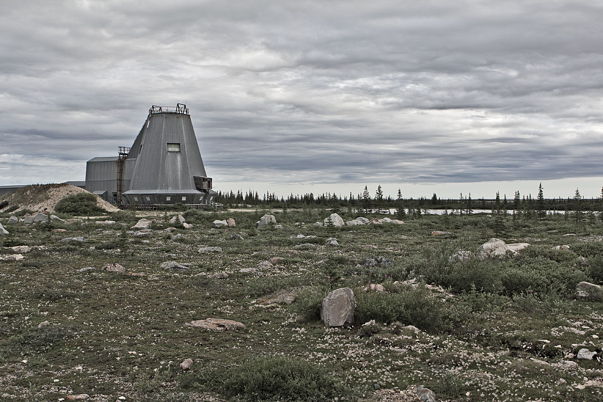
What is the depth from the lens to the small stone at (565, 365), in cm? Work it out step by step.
Edges: (552, 365), (577, 365)
True span across the view ~ 39.3 cm
Span in pixels = 577 - 552 = 25 px
Focal length ~ 450 px
Depth = focal length * true span / span in pixels = 450 * 39.3 / 25 = 707.4 cm
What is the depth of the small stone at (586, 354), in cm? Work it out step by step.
Edges: (577, 352), (596, 354)
True span across the view ~ 29.6 cm
Span in pixels = sqrt((596 - 577)**2 + (354 - 352)**2) = 19 px
Depth = focal length * true span / span in pixels = 450 * 29.6 / 19 = 701.1 cm
